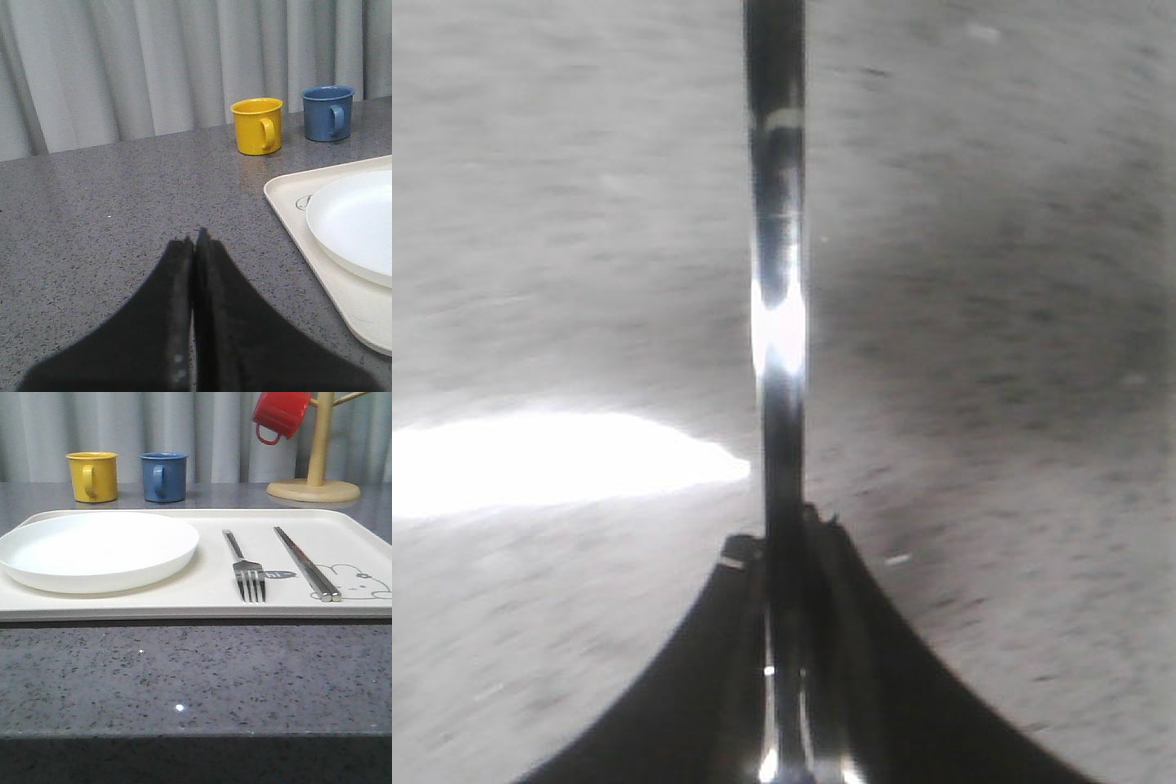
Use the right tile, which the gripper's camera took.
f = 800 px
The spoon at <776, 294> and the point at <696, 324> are 9.2 centimetres apart.
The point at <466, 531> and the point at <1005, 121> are 15.8 centimetres apart.
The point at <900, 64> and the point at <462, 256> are 10.7 centimetres apart.
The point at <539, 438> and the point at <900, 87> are 11.5 centimetres apart.
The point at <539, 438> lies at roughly 19.2 centimetres from the camera.
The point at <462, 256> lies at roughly 18.3 centimetres from the camera.
